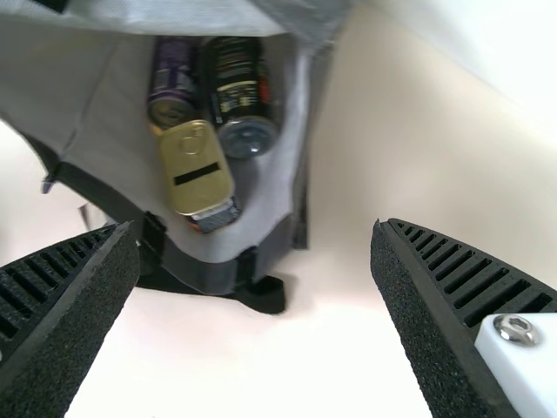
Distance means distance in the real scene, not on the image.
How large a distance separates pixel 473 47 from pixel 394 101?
9.5 centimetres

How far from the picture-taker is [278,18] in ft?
0.591

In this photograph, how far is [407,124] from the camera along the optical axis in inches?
13.98

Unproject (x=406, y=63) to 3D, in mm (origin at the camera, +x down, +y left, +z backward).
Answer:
(-167, -147, -391)

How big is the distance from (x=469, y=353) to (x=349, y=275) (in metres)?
0.239

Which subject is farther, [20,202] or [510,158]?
[20,202]

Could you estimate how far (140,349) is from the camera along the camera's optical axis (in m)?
0.293

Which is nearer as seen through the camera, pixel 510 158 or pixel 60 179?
pixel 60 179

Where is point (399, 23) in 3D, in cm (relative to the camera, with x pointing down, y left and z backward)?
(-22.9, -14.9, -41.8)

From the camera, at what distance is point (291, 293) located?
298mm

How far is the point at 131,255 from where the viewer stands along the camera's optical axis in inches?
4.38

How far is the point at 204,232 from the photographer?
32.7 centimetres

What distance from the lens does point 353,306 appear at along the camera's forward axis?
0.940 feet

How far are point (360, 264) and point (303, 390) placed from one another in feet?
0.369

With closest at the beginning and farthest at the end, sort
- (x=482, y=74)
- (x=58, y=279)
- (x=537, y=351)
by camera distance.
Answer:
(x=537, y=351) → (x=58, y=279) → (x=482, y=74)

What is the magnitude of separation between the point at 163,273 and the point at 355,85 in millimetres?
286

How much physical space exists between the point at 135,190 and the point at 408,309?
0.772 feet

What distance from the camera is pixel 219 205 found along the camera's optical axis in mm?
297

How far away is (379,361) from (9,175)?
441 mm

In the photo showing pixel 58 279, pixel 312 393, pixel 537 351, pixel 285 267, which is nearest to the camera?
pixel 537 351

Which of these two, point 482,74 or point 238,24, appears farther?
point 482,74

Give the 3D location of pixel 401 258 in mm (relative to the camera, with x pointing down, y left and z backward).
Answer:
(13, -33, -91)

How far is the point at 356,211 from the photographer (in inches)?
12.67
